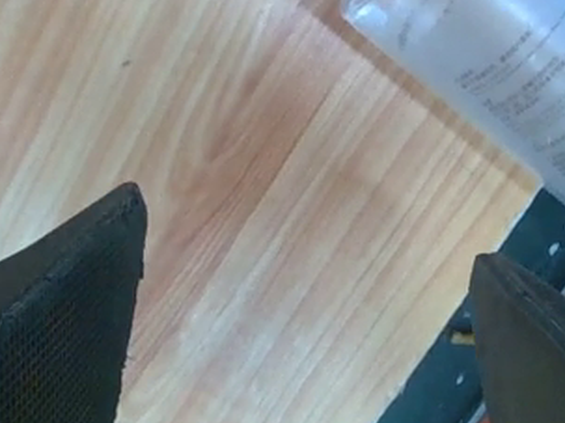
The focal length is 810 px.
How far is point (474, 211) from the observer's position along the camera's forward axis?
0.194 meters

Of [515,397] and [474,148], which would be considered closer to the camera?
[515,397]

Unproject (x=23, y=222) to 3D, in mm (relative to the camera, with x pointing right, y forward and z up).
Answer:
(-57, 179, -2)

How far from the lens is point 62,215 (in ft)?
0.590

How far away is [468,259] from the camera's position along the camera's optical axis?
197 mm

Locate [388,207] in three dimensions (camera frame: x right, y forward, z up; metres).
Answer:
(0.025, 0.190, 0.001)

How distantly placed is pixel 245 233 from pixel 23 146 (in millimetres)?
52

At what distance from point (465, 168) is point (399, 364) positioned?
0.052 m

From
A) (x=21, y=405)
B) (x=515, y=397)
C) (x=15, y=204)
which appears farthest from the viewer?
(x=15, y=204)

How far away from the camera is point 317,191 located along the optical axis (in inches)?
7.34

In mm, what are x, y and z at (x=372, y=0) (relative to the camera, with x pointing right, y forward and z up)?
(17, 148, 39)

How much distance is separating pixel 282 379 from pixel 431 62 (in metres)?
0.089

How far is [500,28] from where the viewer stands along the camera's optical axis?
0.463 ft

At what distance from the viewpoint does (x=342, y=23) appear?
17.6 centimetres

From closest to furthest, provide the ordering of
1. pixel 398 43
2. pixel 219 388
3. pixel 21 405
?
pixel 21 405
pixel 398 43
pixel 219 388

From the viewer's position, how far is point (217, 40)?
0.567ft

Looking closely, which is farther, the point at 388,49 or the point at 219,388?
the point at 219,388

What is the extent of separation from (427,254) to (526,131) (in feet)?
0.168

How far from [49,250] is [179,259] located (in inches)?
2.35

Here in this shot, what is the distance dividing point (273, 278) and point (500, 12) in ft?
0.273

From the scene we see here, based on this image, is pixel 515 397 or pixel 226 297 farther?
pixel 226 297

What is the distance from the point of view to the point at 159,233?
18.4cm

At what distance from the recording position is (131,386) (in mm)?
194
